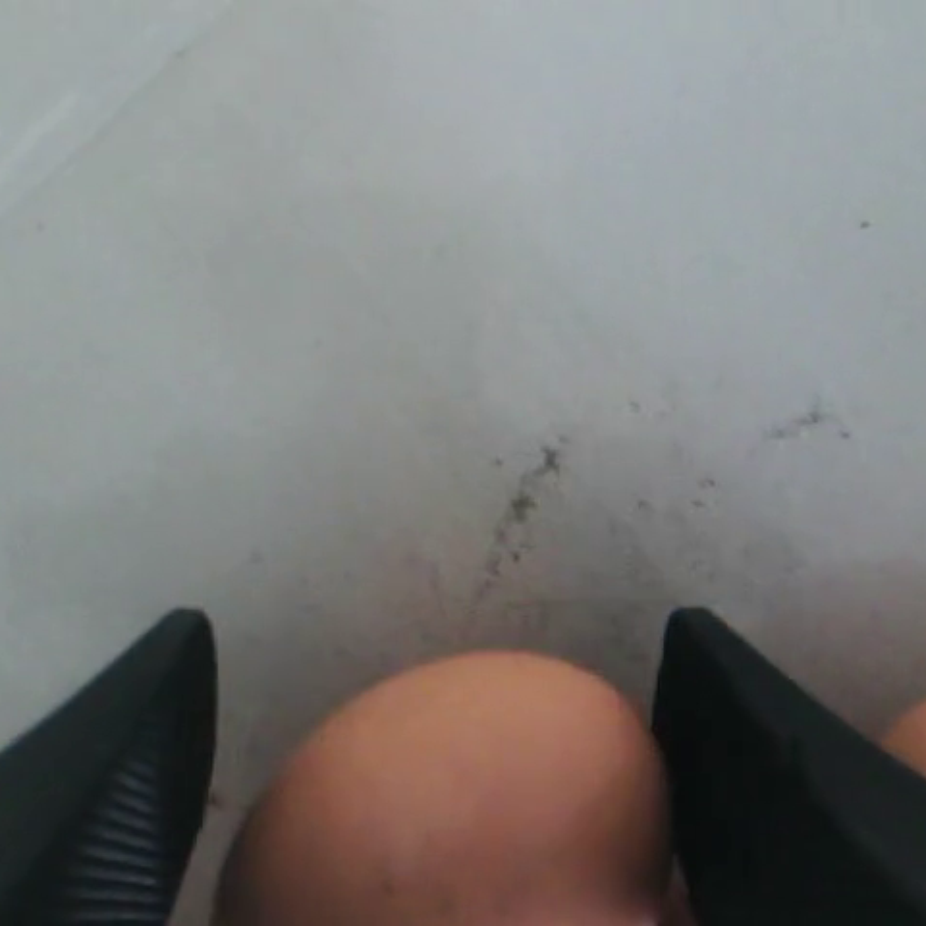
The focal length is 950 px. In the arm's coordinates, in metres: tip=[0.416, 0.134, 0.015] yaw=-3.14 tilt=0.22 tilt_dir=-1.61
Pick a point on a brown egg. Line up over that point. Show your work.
Brown egg: at (485, 789)
Going straight down, the gripper lands at: (442, 676)
Offset right in the image ≈ 0.003 m
Offset up in the image ≈ 0.001 m
Image right, in the arm's axes = (cos(yaw), sin(yaw)) = (cos(-3.14), sin(-3.14)) = (-1.000, -0.002)
Image up, in the arm's axes = (-sin(yaw), cos(yaw)) = (0.002, -1.000)
Move = offset right × image right + offset up × image up = 0.003 × (-1.000, -0.002) + 0.001 × (0.002, -1.000) = (-0.003, -0.001) m
New position = tip + move = (0.416, 0.134) + (-0.003, -0.001) = (0.413, 0.133) m
Distance to move = √((-0.003)² + (-0.001)²) = 0.003 m
Lined up before moving (within 0.02 m)? 0.003 < 0.02, so yes
